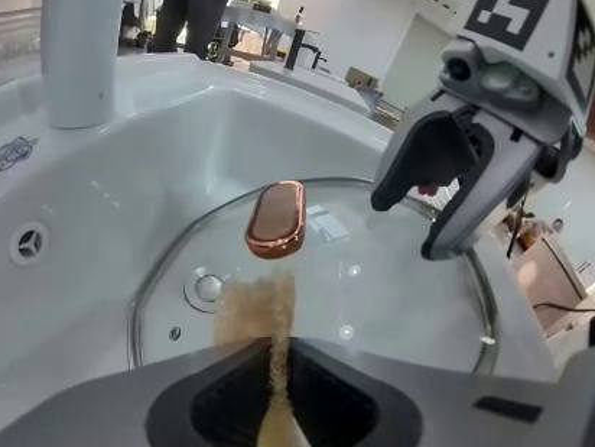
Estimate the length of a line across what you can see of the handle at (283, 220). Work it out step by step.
True span ≈ 3.4 cm
Edge pixels: (250, 220), (305, 220)
Span in pixels = 305 - 250 = 55 px
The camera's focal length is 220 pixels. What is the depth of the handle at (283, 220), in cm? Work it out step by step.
Distance = focal length × true span / span in pixels = 220 × 3.4 / 55 = 13.6 cm
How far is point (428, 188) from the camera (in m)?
0.176
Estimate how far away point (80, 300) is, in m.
0.124
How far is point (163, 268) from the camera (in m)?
0.223
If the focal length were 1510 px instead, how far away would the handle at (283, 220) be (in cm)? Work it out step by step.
Distance = focal length × true span / span in pixels = 1510 × 3.4 / 55 = 93.3 cm
